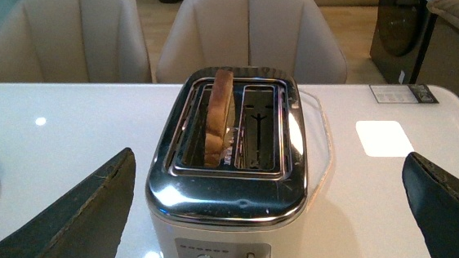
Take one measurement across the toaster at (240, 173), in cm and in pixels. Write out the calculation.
Real span ≈ 14.8 cm
Edges: (149, 173), (307, 173)
Apparent span = 307 − 149 = 158 px
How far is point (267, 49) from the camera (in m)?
0.923
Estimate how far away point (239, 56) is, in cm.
92.9
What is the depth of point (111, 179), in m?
0.083
